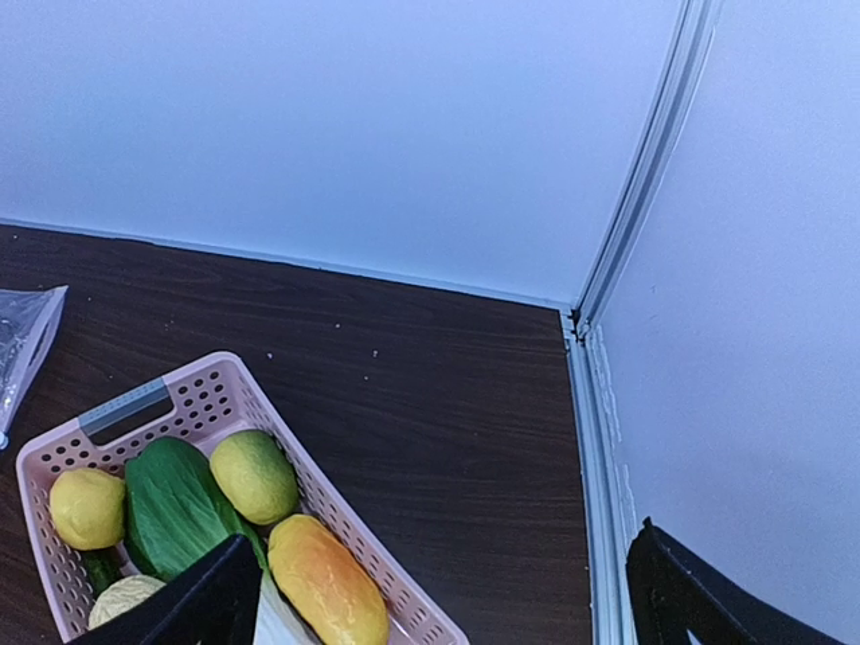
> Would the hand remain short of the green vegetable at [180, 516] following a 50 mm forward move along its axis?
yep
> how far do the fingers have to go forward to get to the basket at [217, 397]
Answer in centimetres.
23 cm
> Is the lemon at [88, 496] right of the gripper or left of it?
left
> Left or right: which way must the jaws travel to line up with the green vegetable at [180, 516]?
left
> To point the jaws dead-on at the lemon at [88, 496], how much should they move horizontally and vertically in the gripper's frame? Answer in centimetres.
25 cm left and 12 cm down
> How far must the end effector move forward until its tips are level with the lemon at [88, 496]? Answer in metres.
0.11 m
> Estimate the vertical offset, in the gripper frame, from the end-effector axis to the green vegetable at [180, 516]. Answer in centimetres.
13 cm down
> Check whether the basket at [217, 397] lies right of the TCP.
nope
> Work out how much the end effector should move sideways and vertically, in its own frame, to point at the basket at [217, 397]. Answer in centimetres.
19 cm left and 11 cm down
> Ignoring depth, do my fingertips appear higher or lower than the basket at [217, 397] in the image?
lower
